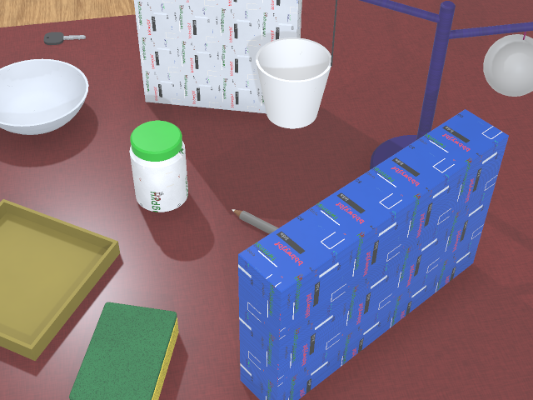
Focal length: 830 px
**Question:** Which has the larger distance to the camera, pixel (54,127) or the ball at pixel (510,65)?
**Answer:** pixel (54,127)

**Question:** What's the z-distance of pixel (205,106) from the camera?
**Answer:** around 111.2 cm

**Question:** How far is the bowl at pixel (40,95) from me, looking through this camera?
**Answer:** around 112.0 cm

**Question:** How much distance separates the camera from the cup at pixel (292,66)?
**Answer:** around 98.4 cm

